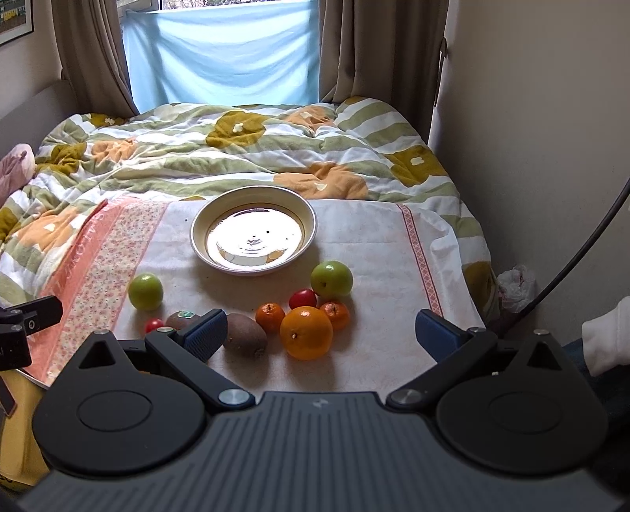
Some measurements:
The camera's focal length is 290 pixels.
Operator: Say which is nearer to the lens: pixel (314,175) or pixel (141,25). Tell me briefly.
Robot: Pixel (314,175) is nearer the lens.
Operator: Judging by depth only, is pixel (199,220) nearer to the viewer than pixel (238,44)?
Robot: yes
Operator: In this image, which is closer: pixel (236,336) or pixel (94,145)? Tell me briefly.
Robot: Pixel (236,336), by the look of it.
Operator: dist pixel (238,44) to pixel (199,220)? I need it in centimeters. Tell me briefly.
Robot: approx 136.5 centimetres
